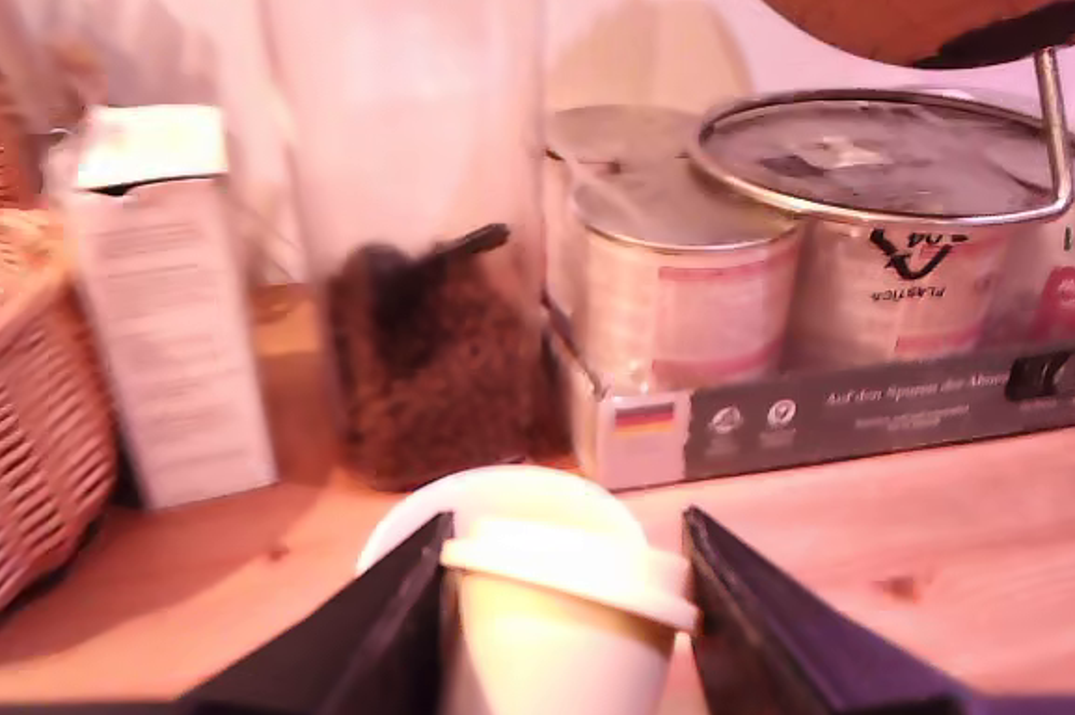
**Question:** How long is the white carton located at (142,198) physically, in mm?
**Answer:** roughly 174 millimetres

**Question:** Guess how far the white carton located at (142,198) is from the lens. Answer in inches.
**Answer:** roughly 12.0 inches

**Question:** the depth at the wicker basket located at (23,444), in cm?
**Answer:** roughly 29.7 centimetres

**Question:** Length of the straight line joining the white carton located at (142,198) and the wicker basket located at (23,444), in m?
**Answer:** roughly 0.095 metres

